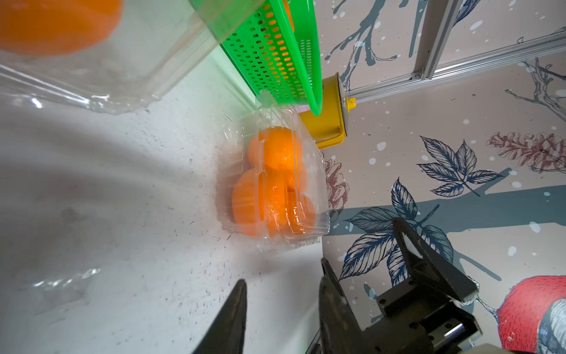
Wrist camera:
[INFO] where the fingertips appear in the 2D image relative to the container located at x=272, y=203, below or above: Below
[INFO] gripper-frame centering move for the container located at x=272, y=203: Left 10 mm, down 32 mm
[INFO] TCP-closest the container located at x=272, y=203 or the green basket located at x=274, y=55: The container
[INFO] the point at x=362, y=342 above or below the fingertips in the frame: Below
